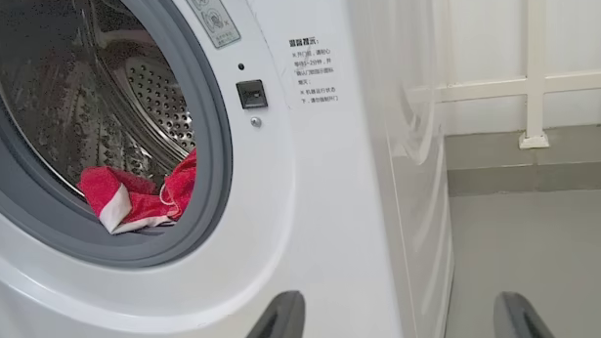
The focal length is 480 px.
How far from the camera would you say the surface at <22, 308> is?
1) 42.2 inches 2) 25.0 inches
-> 2)
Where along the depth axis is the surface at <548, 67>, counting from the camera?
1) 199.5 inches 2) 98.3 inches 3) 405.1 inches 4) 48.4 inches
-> 4)
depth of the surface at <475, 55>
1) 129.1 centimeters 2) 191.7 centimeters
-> 1)
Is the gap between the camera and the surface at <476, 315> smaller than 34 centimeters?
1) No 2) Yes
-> 1)
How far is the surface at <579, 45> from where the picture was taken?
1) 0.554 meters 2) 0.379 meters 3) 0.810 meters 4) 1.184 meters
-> 4)
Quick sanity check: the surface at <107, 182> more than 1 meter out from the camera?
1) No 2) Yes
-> 1)
